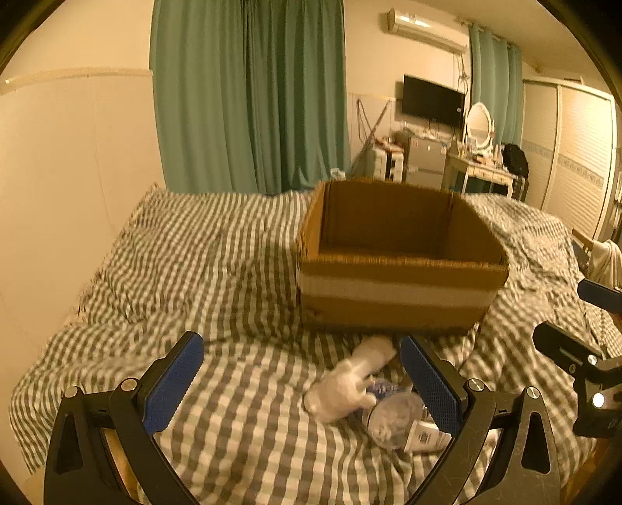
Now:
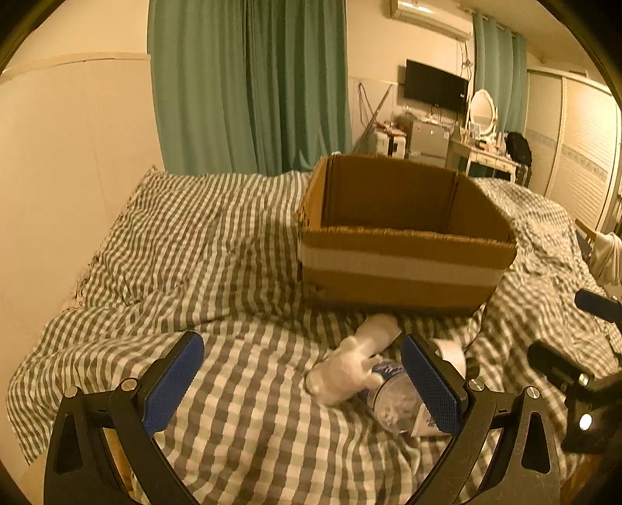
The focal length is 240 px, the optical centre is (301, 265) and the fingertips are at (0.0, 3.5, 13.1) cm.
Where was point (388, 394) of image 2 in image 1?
[382, 412]
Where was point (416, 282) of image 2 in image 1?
[411, 306]
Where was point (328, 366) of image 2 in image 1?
[325, 387]
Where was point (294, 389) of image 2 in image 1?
[293, 408]
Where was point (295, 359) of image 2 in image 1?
[294, 379]
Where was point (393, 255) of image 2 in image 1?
[388, 282]
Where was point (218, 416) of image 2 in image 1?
[222, 433]
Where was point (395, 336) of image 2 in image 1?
[390, 357]
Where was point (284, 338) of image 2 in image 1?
[283, 359]
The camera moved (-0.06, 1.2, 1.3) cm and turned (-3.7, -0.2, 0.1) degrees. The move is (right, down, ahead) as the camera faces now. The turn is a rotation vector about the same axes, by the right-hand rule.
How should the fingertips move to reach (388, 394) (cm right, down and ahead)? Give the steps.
Same point in image 1: (382, 412)
Lens distortion: too large to triangulate
Depth ≈ 17.1 cm
Right of the camera ≈ 7.3 cm
Down from the camera ≈ 10.9 cm
From the fingertips = (right, down, depth) - fingertips = (7.3, 10.9, 17.1) - (0.0, 3.5, 13.1) = (7.3, 7.4, 4.0) cm
Would closing now pinch that exact spot? no
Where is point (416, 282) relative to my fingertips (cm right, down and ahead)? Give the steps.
Same point in image 1: (411, 306)
Lens distortion: small
With the camera's turn undone = (411, 306) rotated by (3.7, 0.2, -0.1) degrees = (411, 290)
Shift in y = 290 - 282 = 8 px, too small to triangulate
Depth ≈ 24.8 cm
Right of the camera ≈ 13.0 cm
Down from the camera ≈ 1.9 cm
From the fingertips = (right, down, depth) - fingertips = (13.0, 1.9, 24.8) - (0.0, 3.5, 13.1) = (13.0, -1.6, 11.7) cm
Would closing now pinch that exact spot? no
